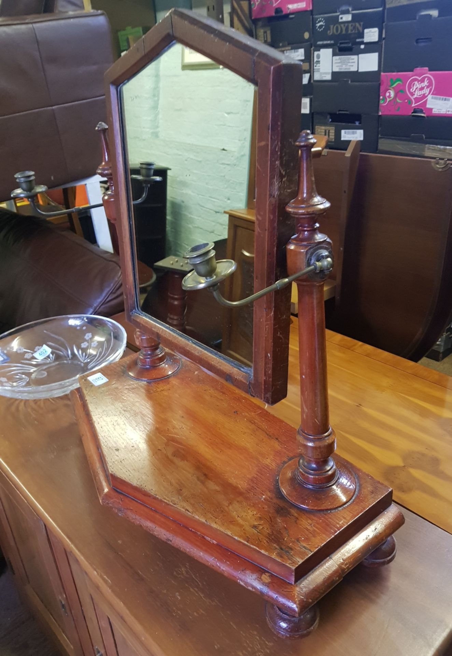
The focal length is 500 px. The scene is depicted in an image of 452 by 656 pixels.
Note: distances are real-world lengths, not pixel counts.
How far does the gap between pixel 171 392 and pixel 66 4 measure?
48.6 inches

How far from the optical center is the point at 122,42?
233cm

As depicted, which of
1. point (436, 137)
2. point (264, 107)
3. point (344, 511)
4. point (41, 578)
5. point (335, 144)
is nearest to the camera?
point (264, 107)

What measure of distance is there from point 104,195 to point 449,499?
1.98ft

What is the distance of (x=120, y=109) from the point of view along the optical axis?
1.94ft

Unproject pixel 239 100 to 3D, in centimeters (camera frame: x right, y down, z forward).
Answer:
(1, -21, 46)

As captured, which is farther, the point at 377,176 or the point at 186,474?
the point at 377,176

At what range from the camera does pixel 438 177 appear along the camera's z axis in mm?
1173

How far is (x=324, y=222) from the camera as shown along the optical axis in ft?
4.89

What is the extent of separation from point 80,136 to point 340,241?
784 millimetres

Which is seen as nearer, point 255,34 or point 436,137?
point 436,137

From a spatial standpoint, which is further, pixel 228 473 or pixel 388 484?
pixel 388 484

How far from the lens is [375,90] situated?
5.51ft

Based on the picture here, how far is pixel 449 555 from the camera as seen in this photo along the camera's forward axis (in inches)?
21.5

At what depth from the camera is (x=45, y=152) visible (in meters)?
1.35

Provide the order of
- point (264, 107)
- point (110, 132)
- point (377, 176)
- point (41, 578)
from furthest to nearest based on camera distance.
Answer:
point (377, 176)
point (41, 578)
point (110, 132)
point (264, 107)

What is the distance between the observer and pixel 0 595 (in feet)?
4.26

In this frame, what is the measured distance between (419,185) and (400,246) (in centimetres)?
16

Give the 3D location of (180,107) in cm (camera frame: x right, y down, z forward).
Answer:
(-5, -25, 55)

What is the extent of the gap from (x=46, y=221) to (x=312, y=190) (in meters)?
1.49

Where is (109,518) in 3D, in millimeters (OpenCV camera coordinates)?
(-146, 238, 621)

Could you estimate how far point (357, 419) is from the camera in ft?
2.55

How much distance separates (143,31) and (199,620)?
8.00ft
